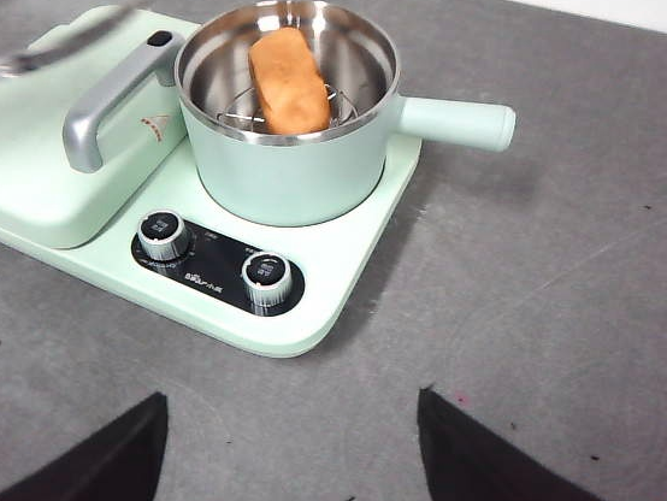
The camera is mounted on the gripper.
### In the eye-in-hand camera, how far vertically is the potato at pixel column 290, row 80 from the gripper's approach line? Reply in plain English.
Offset is 6.4cm up.

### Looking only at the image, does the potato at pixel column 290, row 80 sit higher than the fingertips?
Yes.

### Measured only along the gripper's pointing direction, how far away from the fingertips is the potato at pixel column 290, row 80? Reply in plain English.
29.5cm ahead.

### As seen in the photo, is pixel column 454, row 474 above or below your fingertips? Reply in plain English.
Pixel column 454, row 474 appears below the fingertips in the photo.

